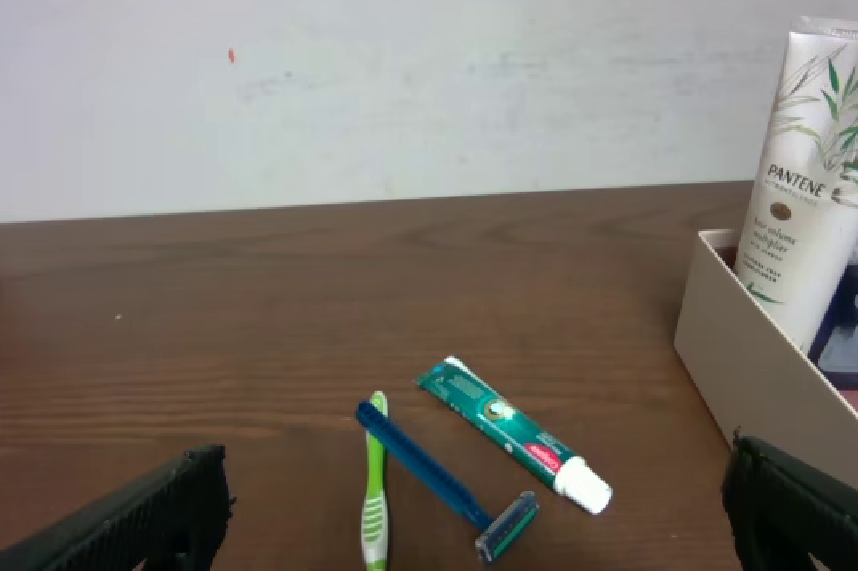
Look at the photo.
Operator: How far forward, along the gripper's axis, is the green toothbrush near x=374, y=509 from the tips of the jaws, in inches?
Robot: 4.3 in
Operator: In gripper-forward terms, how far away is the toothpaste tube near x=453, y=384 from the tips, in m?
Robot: 0.198 m
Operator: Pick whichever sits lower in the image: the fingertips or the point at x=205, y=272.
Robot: the fingertips
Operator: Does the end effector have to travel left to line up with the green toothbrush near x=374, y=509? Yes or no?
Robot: yes
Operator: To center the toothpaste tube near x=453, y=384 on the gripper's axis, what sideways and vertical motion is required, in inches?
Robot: 0.3 in to the left, 5.2 in down
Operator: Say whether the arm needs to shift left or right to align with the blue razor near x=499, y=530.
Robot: right
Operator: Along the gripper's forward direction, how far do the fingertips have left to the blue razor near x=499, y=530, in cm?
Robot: 9.9 cm
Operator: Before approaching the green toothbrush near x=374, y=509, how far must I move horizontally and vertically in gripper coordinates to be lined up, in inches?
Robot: 1.8 in to the left, 5.5 in down
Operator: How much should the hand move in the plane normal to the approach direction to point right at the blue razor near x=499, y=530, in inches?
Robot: 0.6 in to the right, 5.6 in down
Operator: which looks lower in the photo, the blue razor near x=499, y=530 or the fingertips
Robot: the blue razor near x=499, y=530
